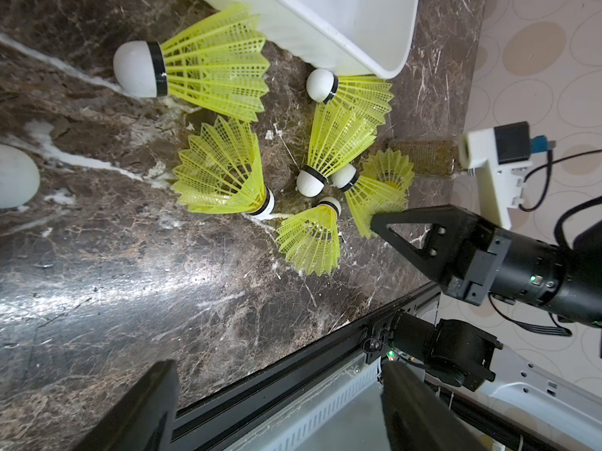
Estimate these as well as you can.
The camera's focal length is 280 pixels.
- Compute the lateral displacement of the outlying shuttlecock near [363, 94] from the center of the fingertips. Tell me briefly.
- Around 8.1 cm to the right.
- how much further does the gripper need to advance to be level with the outlying shuttlecock near [363, 94]
Tell me briefly.
- Around 22.0 cm forward.
